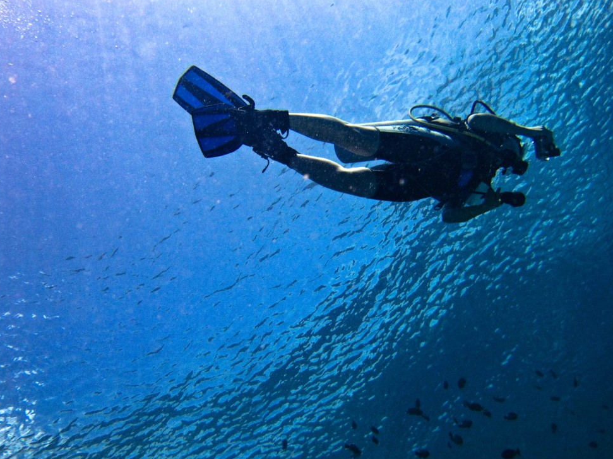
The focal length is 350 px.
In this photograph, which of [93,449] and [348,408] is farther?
[348,408]

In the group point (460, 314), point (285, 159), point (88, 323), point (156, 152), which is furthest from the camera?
point (460, 314)

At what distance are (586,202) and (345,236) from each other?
1215 centimetres

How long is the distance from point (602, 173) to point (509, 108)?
7353 millimetres

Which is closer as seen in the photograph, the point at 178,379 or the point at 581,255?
the point at 178,379

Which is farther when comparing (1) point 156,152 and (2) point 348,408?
(2) point 348,408

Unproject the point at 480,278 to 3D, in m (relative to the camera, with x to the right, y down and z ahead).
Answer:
(8.34, 2.34, 16.82)

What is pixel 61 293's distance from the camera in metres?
10.1

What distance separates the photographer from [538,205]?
14.8 meters

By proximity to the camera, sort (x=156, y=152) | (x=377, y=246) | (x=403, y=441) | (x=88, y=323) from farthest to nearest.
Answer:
1. (x=403, y=441)
2. (x=377, y=246)
3. (x=88, y=323)
4. (x=156, y=152)

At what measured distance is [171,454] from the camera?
16520 millimetres

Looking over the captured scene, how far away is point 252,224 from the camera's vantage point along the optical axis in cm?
1083

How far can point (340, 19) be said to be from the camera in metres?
8.85

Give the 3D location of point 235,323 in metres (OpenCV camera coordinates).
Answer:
(-2.59, 3.42, 12.77)

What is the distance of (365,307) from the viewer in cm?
1487

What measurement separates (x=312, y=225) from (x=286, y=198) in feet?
4.77

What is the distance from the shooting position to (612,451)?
33.4 metres

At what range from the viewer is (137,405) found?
1403 cm

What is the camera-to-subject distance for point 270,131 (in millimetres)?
3068

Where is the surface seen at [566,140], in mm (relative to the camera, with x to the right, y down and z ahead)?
(9889, -3399, 13387)

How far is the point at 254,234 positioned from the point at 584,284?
65.3 ft

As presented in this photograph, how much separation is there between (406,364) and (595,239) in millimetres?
11658

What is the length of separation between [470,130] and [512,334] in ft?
66.1
